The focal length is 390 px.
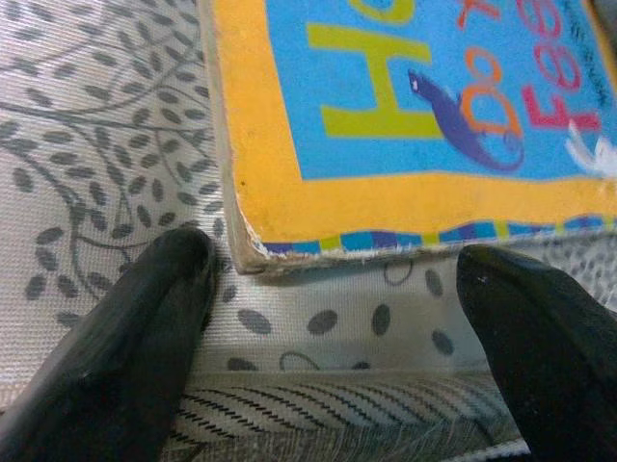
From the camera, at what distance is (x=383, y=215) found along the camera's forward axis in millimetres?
102

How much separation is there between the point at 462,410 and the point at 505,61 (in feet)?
0.392

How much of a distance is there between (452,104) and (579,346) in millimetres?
86

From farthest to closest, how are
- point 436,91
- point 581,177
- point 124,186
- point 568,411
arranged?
1. point 581,177
2. point 436,91
3. point 124,186
4. point 568,411

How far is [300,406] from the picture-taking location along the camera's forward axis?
8.7 centimetres

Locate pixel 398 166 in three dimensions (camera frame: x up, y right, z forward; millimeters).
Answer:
(18, 23, 108)

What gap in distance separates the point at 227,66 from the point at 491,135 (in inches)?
3.34

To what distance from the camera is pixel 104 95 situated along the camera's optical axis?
9.7 centimetres

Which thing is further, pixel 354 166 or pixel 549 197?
pixel 549 197

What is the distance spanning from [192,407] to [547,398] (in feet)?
0.218

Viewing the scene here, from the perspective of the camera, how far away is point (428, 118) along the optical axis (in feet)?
0.385

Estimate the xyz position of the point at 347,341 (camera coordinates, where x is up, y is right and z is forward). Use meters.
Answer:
(-0.028, 0.009, 0.100)

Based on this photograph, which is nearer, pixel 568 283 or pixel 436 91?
pixel 568 283

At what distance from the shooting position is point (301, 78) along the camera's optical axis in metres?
0.104

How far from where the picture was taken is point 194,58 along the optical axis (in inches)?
4.19

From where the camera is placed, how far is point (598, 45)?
0.173 metres

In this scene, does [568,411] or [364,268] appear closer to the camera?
[568,411]

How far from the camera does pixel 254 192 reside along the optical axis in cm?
9.1

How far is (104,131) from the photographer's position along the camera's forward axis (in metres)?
0.095

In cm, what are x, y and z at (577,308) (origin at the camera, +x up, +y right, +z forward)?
(-1.3, 4.4, 6.5)

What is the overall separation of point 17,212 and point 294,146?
61 mm

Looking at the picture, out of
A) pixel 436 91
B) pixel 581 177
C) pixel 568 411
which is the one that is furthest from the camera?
pixel 581 177
